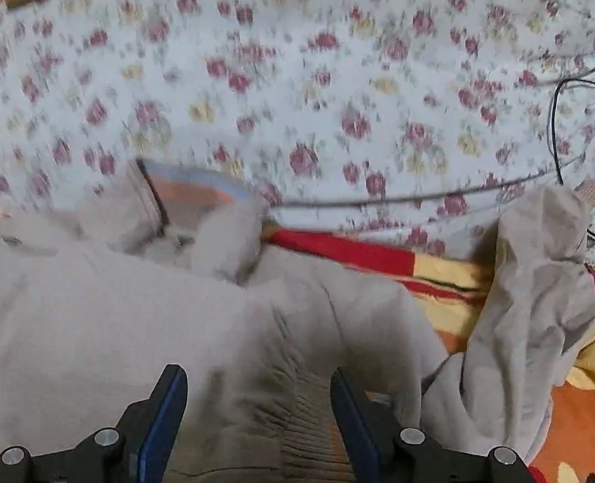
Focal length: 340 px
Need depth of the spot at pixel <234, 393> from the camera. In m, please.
Approx. 0.140 meters
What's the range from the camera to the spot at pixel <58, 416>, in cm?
Approx. 12.4 centimeters
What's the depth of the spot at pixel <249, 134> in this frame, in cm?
Approx. 28.9 centimeters
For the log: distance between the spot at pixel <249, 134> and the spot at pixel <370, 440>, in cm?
Approx. 26.9 centimeters
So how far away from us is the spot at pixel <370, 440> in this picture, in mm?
Approx. 73 millimeters
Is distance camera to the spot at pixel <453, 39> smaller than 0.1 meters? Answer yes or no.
No
